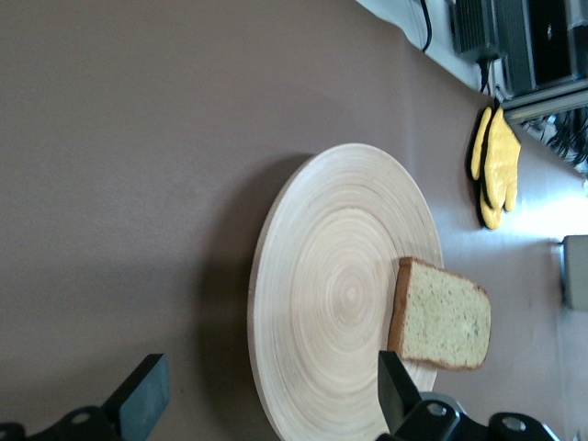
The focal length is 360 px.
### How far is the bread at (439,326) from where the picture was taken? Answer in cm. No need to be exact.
around 41 centimetres

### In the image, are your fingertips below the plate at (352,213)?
yes

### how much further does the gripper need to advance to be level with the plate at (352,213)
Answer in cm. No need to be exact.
around 21 centimetres

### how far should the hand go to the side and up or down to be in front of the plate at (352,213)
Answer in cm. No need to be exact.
right 7 centimetres, then up 6 centimetres

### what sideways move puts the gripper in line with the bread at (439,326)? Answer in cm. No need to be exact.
right 18 centimetres

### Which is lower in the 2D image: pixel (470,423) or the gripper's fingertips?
pixel (470,423)

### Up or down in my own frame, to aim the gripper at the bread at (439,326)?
down

